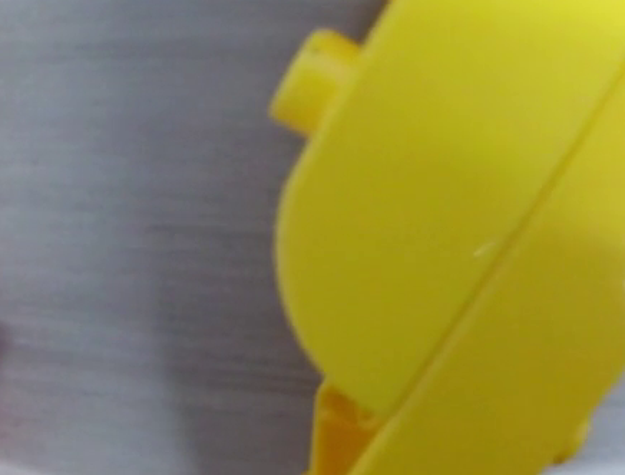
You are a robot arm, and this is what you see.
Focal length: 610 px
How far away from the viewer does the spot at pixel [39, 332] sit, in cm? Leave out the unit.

9.1

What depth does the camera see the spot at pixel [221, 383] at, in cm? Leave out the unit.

9.2

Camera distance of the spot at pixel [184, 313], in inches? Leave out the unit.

3.5

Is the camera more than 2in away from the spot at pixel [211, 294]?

Yes

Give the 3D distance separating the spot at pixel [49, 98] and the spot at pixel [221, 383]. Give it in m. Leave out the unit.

0.051

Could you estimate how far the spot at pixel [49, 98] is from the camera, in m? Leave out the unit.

0.079

